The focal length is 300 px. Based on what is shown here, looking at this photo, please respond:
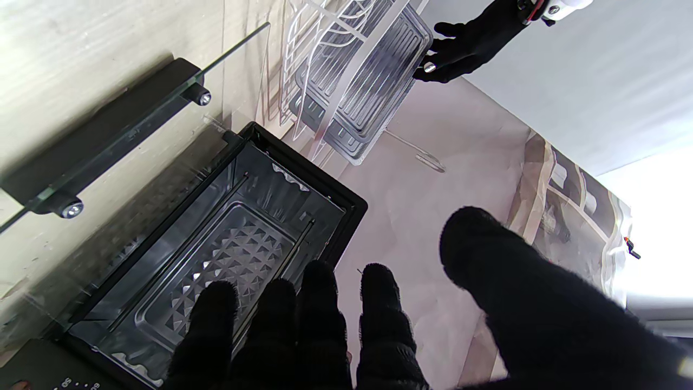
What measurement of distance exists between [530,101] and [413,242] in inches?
24.06

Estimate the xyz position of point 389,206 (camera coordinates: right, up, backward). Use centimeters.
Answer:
(13.2, -2.9, -70.9)

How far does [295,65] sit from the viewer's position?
1.321 feet

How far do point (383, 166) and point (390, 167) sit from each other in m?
0.019

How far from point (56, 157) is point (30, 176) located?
0.014 m

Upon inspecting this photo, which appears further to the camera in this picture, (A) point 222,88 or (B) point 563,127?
(B) point 563,127

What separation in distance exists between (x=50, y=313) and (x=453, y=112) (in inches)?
36.28

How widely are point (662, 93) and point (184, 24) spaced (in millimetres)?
1094

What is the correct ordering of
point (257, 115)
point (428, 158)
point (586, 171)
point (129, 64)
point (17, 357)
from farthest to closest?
point (586, 171) > point (428, 158) > point (257, 115) > point (17, 357) > point (129, 64)

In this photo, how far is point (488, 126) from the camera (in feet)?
2.892

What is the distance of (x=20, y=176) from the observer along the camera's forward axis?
0.144 meters

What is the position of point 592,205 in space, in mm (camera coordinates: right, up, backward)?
(800, -34, -907)

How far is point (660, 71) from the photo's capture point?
2.315 feet

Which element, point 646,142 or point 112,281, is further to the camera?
point 646,142

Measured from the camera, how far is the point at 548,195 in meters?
0.862

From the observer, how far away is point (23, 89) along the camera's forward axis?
0.405ft

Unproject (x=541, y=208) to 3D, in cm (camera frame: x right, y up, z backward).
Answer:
(58.9, -4.0, -83.5)

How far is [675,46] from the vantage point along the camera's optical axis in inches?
25.92

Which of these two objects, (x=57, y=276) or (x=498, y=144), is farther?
(x=498, y=144)

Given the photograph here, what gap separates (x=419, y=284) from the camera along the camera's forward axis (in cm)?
66.0

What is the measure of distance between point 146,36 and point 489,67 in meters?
0.954

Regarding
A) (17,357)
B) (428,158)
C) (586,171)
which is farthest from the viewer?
(586,171)

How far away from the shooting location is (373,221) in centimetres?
68.4
